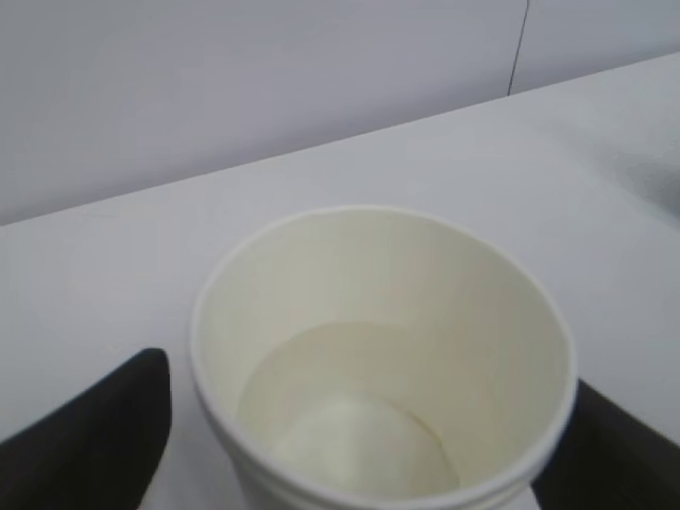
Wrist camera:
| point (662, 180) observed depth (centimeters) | 33.0 |
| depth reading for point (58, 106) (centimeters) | 25.8 |
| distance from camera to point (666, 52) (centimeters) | 58.3 |
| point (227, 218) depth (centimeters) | 27.6 |
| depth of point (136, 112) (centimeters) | 28.2 |
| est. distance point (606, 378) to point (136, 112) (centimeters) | 25.5 |
